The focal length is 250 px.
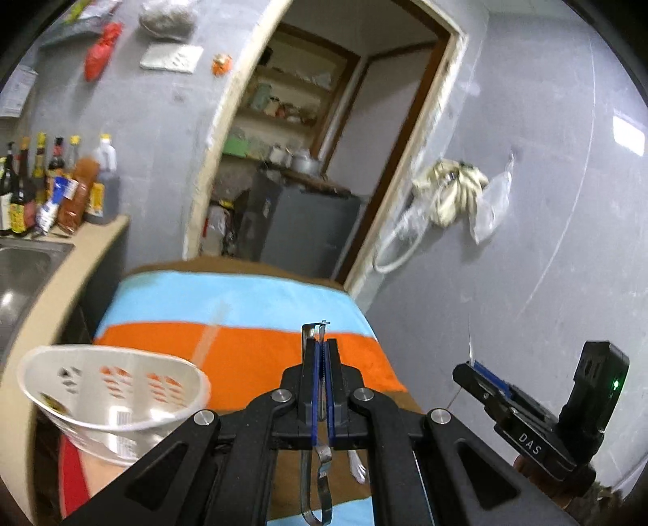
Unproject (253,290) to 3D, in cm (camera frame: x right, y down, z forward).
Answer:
(-13.6, 1.7, 49.6)

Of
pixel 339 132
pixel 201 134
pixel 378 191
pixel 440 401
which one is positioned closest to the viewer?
pixel 201 134

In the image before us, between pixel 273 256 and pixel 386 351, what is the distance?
743mm

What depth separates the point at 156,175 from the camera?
569 mm

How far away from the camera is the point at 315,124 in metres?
1.817

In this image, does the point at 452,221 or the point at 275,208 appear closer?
the point at 452,221

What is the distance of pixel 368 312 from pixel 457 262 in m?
0.530

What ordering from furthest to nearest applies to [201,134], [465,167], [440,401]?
[440,401] → [465,167] → [201,134]

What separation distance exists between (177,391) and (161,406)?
0.051m

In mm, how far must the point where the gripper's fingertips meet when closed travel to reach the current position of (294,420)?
62

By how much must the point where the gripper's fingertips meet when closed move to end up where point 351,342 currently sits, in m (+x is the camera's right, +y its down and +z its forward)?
(0.064, 0.087, 0.364)

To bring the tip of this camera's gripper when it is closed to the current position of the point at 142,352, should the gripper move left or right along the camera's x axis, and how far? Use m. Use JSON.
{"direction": "left", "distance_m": 0.153}

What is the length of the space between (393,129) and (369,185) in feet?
1.230

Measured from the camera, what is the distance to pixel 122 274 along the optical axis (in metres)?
0.668

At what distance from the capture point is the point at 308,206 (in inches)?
48.01

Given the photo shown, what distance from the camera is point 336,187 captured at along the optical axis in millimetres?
1383

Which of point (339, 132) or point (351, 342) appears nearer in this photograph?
point (351, 342)

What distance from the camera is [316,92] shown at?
1666 millimetres

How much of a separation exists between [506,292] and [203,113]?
1058mm

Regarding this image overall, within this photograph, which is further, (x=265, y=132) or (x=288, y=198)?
(x=265, y=132)

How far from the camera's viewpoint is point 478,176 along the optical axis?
0.673 meters

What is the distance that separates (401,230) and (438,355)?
490 mm

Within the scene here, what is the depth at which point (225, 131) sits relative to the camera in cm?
61.4

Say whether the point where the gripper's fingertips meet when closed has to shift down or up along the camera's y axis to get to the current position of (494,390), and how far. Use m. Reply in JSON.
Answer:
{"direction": "down", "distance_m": 0.050}

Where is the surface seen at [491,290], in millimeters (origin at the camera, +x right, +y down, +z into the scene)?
(564, 27, 681)

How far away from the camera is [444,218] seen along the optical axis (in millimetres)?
804

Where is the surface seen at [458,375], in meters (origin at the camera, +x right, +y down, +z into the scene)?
(0.117, 0.079, 0.177)
